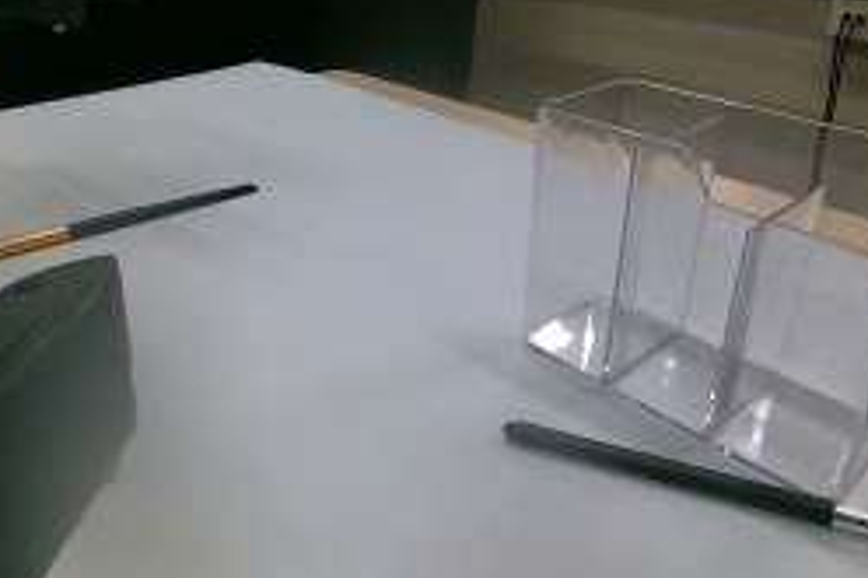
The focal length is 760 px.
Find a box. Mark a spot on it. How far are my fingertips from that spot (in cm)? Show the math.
Where the fingertips would meet: at (489, 274), depth ≈ 11.2 cm
Box: at (733, 218), depth ≈ 22.6 cm
Ahead = object depth - fingertip depth = 22.6 - 11.2 = 11.4 cm
Right of the fingertips ≈ 8.2 cm
Down from the fingertips ≈ -1.0 cm
Total distance = √(ahead² + right² + down²) = √(11.4² + 8.2² + (-1.0)²) = 14.1 cm
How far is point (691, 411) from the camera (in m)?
0.258
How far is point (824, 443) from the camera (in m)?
0.226
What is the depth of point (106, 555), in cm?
21.2
